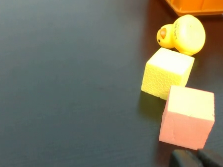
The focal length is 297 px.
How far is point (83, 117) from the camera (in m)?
0.268
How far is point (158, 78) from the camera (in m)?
0.275
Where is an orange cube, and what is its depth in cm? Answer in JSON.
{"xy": [186, 117], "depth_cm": 22.5}
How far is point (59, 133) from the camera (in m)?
0.255
